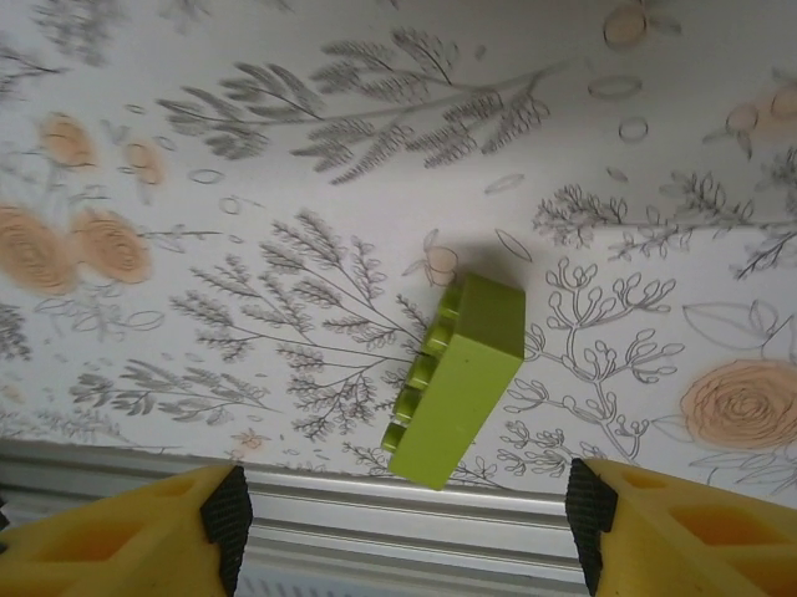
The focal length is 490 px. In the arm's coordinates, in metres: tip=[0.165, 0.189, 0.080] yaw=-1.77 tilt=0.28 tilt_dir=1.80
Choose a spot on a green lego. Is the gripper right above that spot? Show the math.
Green lego: pixel (471, 348)
Going straight down, the gripper lands at: (445, 353)
Offset right in the picture ≈ 0.007 m
Offset up in the picture ≈ 0.002 m
Picture right, in the arm's axes = (cos(yaw), sin(yaw)) = (cos(-1.77), sin(-1.77)) = (-0.198, -0.980)
Picture up, in the arm's axes = (-sin(yaw), cos(yaw)) = (0.980, -0.198)
Move = offset right × picture right + offset up × picture up = 0.007 × (-0.198, -0.980) + 0.002 × (0.980, -0.198) = (0.001, -0.007) m
New position = tip + move = (0.165, 0.189) + (0.001, -0.007) = (0.166, 0.182) m
Distance to move = √(0.001² + (-0.007)²) = 0.007 m
Lined up (within 0.02 m)? 0.007 < 0.02, so yes
